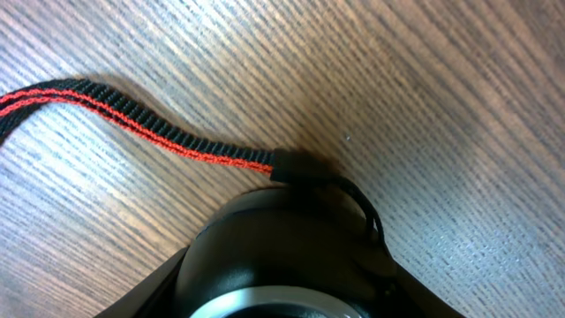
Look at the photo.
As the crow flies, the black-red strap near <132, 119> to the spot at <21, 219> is 5.6 cm.
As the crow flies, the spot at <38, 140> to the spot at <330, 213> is 8.9 cm.
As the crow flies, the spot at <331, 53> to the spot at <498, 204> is 7.3 cm.
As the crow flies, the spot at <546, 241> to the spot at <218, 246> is 10.9 cm.
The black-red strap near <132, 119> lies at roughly 8.0 cm from the camera.
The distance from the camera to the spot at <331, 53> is 7.6 cm.
